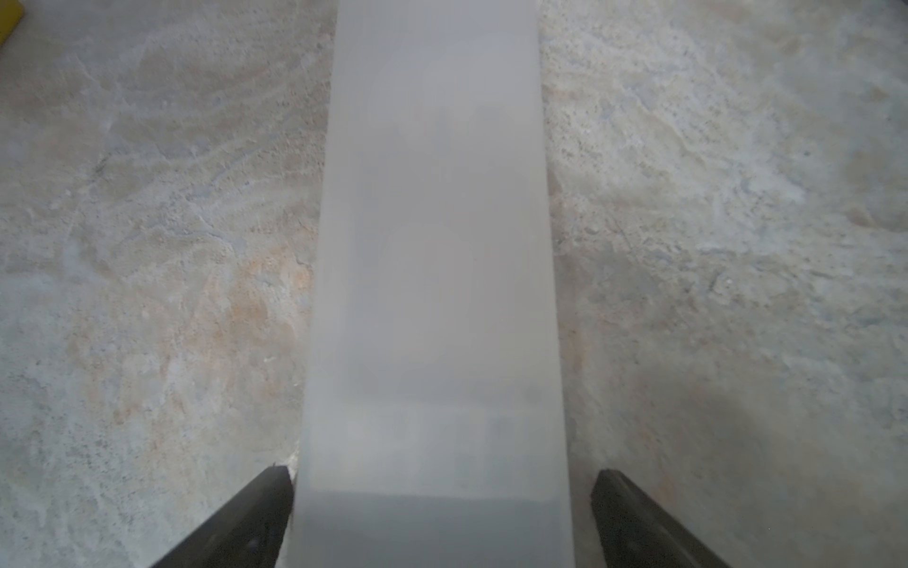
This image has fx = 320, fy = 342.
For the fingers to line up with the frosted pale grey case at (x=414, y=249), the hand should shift 0.4 inches left.
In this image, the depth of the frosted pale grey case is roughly 4.3 inches.
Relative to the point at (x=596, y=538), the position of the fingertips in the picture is higher.
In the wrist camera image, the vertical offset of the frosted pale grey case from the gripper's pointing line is 2.1 inches up.
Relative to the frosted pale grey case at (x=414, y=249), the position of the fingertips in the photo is lower.
